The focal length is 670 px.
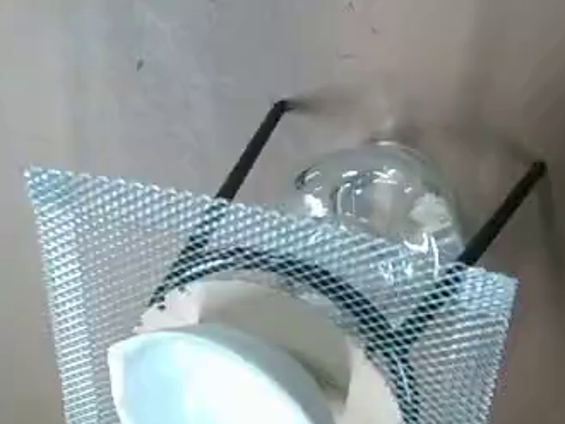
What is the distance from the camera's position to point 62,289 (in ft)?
0.629

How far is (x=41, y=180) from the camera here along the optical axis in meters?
0.176

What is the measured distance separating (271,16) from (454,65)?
3.01 inches

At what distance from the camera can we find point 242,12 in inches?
10.86

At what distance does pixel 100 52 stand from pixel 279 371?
20.8 centimetres

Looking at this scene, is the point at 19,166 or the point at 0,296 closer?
the point at 19,166

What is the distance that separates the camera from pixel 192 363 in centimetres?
16.5

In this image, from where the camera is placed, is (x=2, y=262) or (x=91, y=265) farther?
(x=2, y=262)

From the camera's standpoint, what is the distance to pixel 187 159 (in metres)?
0.318

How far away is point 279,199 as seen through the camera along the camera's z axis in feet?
1.005

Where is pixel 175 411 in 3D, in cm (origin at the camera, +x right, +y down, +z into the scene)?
(-2.7, 5.1, 17.2)

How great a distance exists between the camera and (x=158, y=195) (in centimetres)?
17.0

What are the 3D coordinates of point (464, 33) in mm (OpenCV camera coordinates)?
(68, -67, 243)

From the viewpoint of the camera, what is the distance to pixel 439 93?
10.08 inches

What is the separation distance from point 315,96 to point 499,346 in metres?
0.158

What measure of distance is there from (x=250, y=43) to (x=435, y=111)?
0.082 meters

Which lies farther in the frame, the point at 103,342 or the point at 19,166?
the point at 19,166

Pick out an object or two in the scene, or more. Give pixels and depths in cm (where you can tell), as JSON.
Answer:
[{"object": "wire stand", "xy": [505, 214]}, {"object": "crucible", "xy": [233, 402], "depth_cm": 16.4}, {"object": "mesh", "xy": [98, 267]}]
